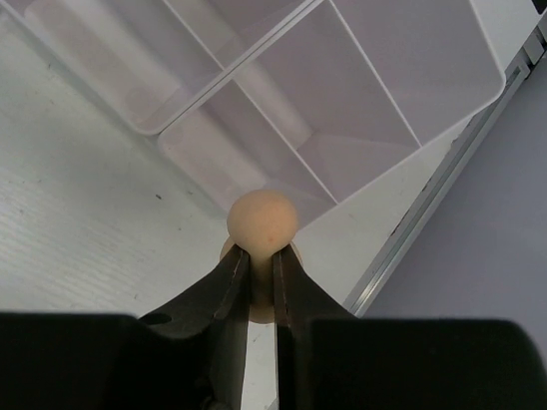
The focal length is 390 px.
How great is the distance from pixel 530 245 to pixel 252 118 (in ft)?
0.889

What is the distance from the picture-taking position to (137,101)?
25.1 centimetres

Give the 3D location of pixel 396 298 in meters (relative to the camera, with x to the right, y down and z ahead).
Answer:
(0.124, 0.094, 0.391)

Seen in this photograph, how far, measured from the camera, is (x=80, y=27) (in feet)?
0.755

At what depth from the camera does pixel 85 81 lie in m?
0.238

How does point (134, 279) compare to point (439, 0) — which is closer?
point (439, 0)

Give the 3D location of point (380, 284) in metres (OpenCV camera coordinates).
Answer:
(0.106, 0.079, 0.385)

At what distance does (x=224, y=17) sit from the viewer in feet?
0.851

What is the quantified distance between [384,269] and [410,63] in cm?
21.4

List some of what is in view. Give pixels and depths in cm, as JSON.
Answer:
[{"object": "white box", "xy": [399, 68], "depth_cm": 24.2}, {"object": "tan sponge", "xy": [263, 219], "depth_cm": 12.9}]

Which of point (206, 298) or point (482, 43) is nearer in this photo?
point (206, 298)

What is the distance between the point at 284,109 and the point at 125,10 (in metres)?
0.122

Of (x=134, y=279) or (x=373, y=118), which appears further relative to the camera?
(x=134, y=279)

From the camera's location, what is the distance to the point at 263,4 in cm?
20.7

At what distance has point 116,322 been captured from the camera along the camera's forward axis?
39mm

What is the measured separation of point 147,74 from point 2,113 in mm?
86

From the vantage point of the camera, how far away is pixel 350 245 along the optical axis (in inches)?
13.67

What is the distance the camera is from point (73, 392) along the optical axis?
0.031 meters
